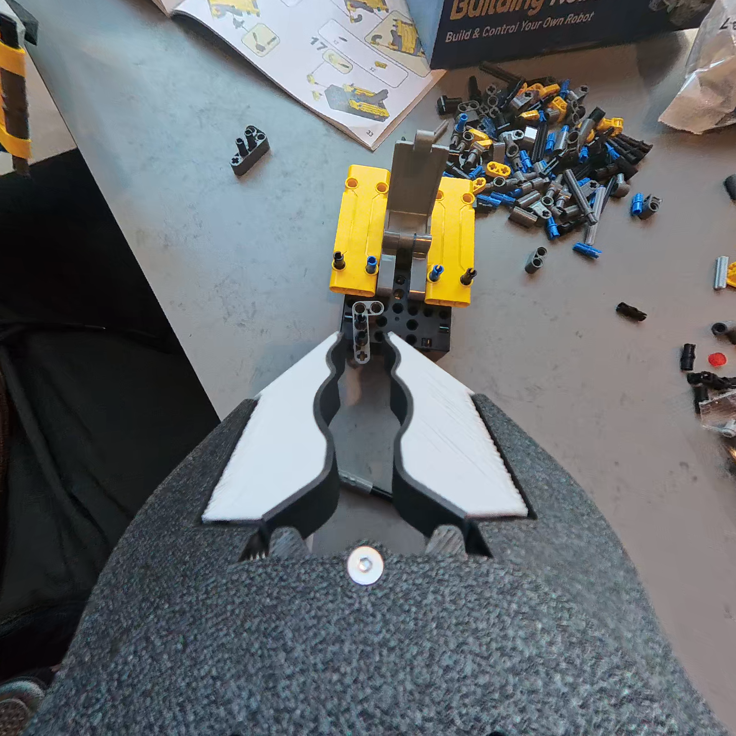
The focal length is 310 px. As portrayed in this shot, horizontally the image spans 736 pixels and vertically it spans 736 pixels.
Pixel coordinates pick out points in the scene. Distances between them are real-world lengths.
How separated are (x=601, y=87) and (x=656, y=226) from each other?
4.64 inches

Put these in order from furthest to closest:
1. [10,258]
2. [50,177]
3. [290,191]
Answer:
1. [50,177]
2. [10,258]
3. [290,191]

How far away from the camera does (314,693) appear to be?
3.9 cm

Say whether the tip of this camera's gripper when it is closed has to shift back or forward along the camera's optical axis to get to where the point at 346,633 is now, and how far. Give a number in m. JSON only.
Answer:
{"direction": "back", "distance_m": 0.109}

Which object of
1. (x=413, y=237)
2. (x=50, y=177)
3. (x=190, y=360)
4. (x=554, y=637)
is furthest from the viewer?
(x=50, y=177)

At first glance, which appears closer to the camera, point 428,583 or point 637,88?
point 428,583

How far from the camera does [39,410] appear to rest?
0.248 metres

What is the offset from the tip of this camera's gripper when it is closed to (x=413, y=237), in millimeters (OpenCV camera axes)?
(23, -51, 1)

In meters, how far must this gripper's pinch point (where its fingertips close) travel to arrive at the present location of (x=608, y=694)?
0.130

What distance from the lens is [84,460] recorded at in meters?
0.237

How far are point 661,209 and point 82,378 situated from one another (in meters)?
0.463

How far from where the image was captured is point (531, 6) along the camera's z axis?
199 millimetres

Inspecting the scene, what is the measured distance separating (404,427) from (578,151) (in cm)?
23.7

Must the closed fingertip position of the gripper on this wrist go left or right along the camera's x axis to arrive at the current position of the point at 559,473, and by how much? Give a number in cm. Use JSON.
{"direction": "right", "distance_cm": 4.5}

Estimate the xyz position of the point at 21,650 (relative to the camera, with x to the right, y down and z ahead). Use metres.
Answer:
(-0.248, 0.202, 0.221)

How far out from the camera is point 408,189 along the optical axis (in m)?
0.149

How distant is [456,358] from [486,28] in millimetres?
223

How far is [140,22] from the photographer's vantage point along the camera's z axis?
0.727 ft

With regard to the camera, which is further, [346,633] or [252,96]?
[252,96]

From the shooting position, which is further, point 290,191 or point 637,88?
point 637,88

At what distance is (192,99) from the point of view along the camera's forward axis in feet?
0.691

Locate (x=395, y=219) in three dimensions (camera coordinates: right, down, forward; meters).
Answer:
(0.014, -0.076, 0.159)

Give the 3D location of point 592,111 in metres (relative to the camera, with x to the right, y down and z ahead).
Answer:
(0.158, -0.181, 0.218)

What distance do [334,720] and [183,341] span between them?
181 millimetres

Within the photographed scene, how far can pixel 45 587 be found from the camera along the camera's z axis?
0.215 metres

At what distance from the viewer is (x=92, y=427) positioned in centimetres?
24.7

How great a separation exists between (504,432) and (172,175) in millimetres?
243
